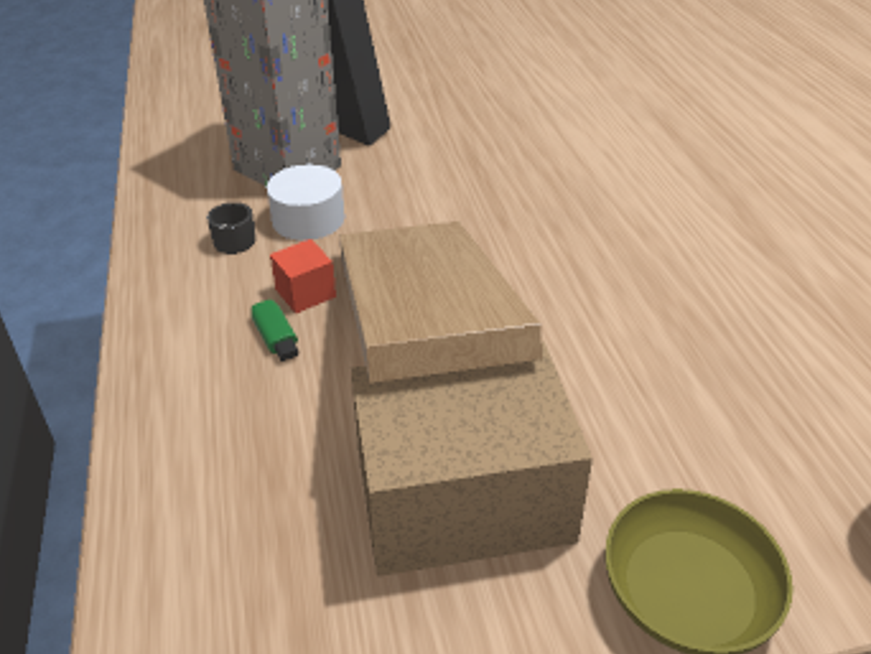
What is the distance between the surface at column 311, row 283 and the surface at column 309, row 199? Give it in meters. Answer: 0.081
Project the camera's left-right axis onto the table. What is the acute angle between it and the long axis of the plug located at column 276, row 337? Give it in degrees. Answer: 62
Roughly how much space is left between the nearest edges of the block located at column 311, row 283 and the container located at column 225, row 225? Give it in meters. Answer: 0.050
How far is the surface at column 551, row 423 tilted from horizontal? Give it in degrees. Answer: 0
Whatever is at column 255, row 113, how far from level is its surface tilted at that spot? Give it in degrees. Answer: 90
